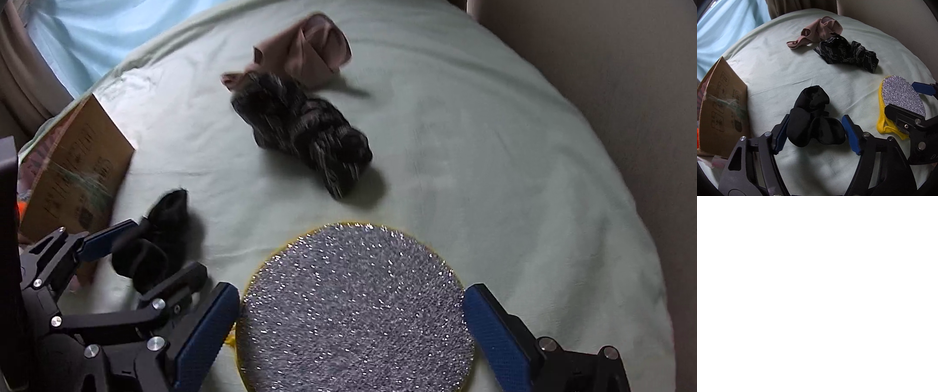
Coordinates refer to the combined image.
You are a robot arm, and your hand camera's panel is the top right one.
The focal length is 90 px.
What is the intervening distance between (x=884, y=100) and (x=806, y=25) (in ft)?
1.271

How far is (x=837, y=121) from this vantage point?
0.092 meters

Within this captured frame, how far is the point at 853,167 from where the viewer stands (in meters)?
0.077

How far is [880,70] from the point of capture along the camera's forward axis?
0.145 m

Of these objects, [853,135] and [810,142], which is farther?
[810,142]

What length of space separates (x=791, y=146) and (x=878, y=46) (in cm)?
28.4

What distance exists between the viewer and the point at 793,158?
9.2 centimetres

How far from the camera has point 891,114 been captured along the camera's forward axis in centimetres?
7.8

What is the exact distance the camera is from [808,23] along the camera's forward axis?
12.55 inches

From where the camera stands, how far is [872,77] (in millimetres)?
140

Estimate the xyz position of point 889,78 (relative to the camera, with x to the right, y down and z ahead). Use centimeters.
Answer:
(11.3, -2.2, 11.4)

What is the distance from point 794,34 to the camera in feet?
0.873

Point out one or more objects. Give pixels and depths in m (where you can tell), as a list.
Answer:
- bed [772, 63]: 0.195 m
- black cloth [847, 53]: 0.143 m
- dusty pink cloth [820, 30]: 0.186 m
- cardboard box [724, 111]

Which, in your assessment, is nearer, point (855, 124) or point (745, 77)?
point (855, 124)

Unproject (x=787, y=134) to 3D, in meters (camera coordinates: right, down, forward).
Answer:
(-0.030, 0.042, 0.084)

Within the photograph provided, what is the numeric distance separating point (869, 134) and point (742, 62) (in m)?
0.391

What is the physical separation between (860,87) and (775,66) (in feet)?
0.581

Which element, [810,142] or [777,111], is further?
[777,111]
